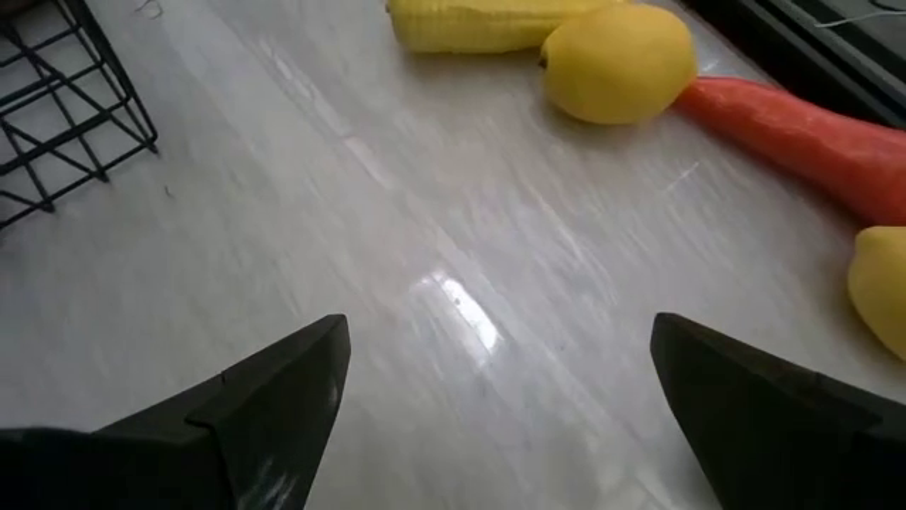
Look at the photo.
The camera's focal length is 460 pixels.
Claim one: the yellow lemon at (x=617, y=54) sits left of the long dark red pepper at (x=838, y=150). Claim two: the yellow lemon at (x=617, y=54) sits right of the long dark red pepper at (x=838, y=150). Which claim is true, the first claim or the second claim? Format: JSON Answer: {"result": "the first claim"}
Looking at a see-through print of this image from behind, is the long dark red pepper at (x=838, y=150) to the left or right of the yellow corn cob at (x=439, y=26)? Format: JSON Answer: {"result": "left"}
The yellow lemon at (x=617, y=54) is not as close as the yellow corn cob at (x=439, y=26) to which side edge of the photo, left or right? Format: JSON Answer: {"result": "left"}
